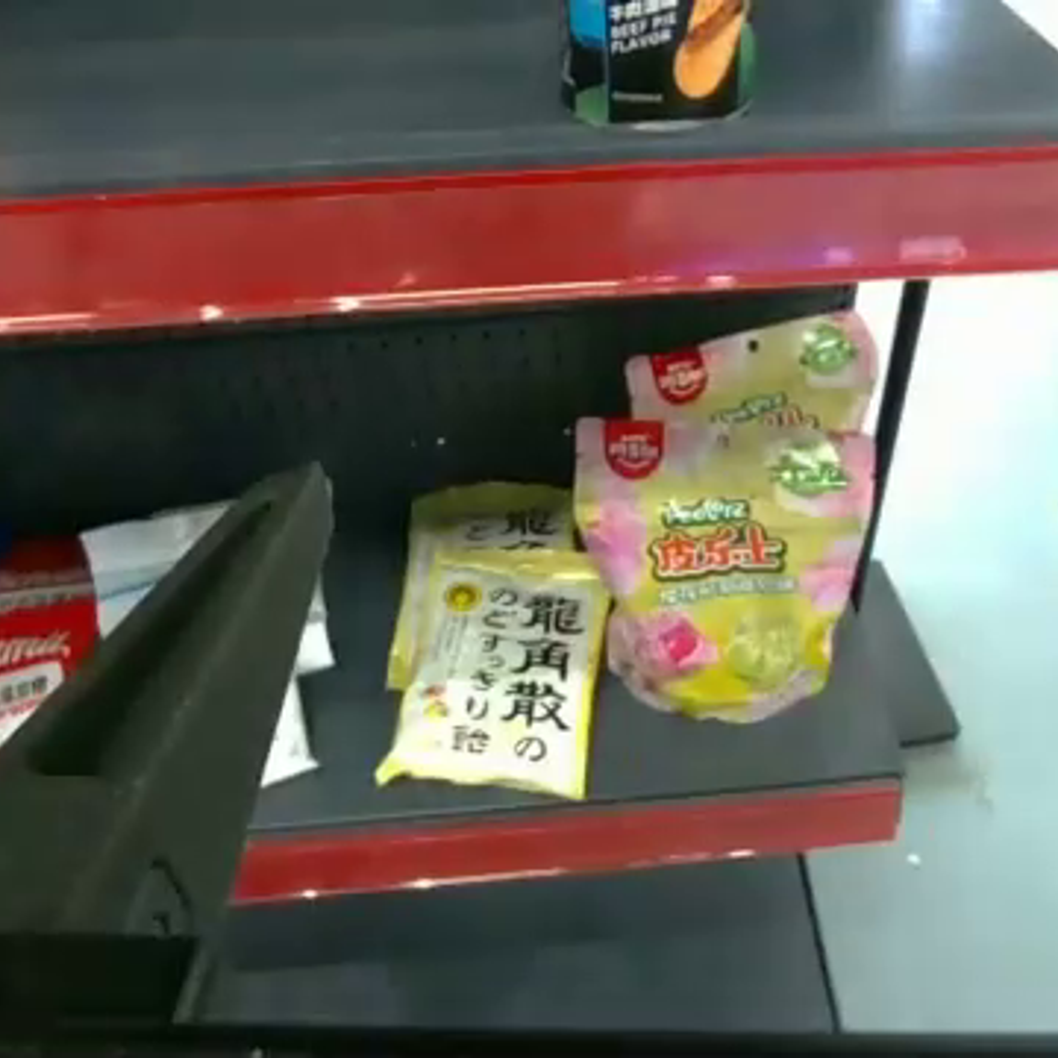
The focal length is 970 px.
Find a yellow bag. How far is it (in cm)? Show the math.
Pixel: (506, 662)
Endpoints: (418, 660), (593, 682)
Span in the image = sqrt((593 - 418)**2 + (682 - 660)**2) = 176 px
Actual span ~ 11.7 cm
Depth = focal length * actual span / span in the image = 970 * 11.7 / 176 = 64.5 cm
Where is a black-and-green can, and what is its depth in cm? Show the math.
Pixel: (659, 54)
Endpoints: (565, 63), (750, 63)
Span in the image = 750 - 565 = 185 px
Actual span ~ 5.7 cm
Depth = focal length * actual span / span in the image = 970 * 5.7 / 185 = 29.9 cm
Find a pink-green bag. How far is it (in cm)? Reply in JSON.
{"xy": [745, 530], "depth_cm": 55.7}
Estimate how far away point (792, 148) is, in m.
0.298
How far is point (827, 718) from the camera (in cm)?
63.8
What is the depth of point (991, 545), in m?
1.407
